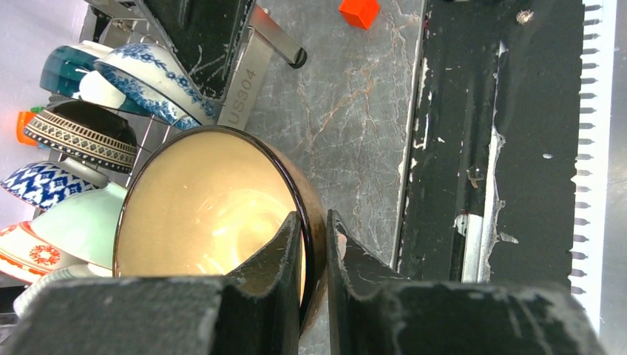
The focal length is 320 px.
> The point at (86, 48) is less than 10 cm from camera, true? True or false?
False.
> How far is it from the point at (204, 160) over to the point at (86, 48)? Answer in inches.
~10.7 in.
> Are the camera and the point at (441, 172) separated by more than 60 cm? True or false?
False.
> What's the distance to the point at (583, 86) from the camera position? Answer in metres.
~0.219 m.
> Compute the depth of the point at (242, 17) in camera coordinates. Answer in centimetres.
~13.5 cm.
